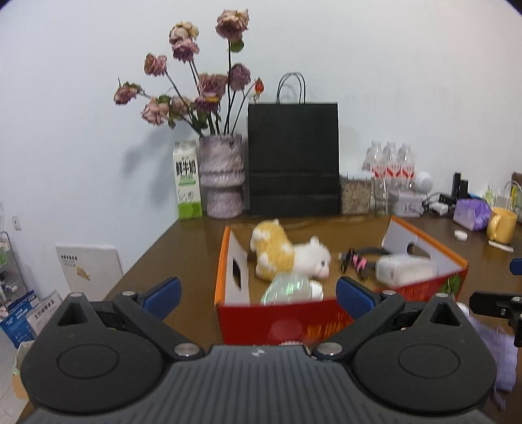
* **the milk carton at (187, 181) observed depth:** 70 centimeters
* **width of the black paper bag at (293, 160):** 25 centimeters
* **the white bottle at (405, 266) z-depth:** 29 centimeters
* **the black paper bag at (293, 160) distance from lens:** 66 centimeters
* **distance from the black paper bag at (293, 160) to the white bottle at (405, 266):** 45 centimeters
